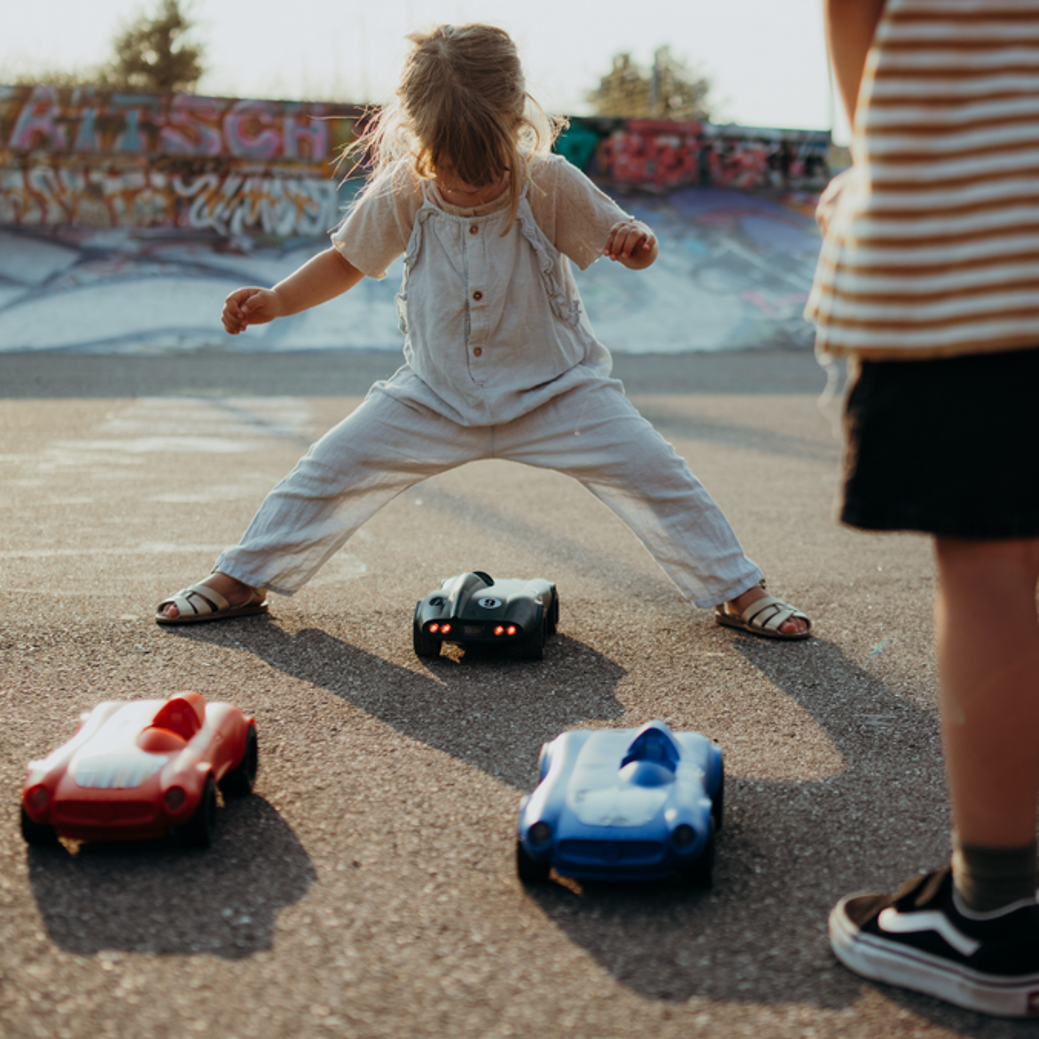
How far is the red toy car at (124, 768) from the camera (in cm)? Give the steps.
Endpoints: (28, 764), (257, 767)
Actual size ≈ 37.7 cm
Size in the image = sqrt((257 - 28)^2 + (767 - 764)^2) = 229 px
Focal length ≈ 1200 px
Distance = focal length * actual size / size in the image = 1200 * 37.7 / 229 = 197.6 cm
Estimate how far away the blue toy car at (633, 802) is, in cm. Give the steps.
Endpoints: (521, 802), (722, 802)
Actual size ≈ 31.3 cm
Size in the image = 722 - 521 = 201 px
Distance = focal length * actual size / size in the image = 1200 * 31.3 / 201 = 186.9 cm
